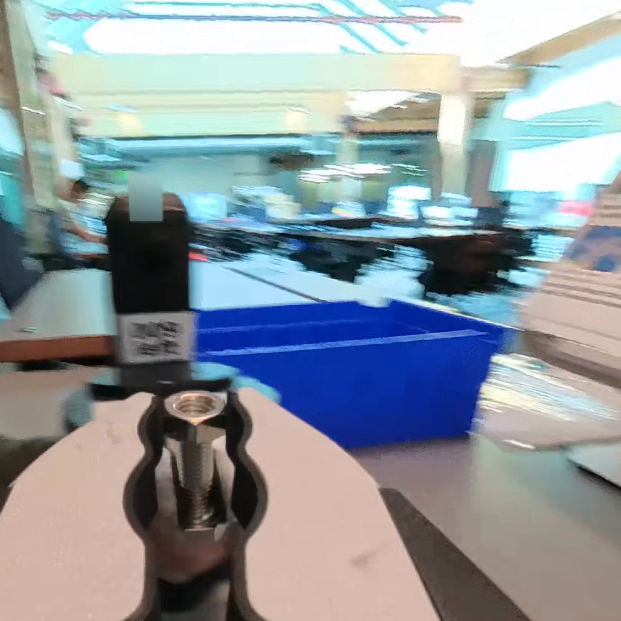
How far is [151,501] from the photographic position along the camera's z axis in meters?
0.097

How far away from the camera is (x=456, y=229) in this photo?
365.6cm

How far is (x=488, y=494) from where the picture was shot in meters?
0.413

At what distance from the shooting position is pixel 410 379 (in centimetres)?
48.2

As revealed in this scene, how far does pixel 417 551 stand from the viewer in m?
0.081

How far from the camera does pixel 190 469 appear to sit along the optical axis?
0.133m

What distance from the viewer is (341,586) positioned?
71mm

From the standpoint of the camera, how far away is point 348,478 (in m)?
0.096
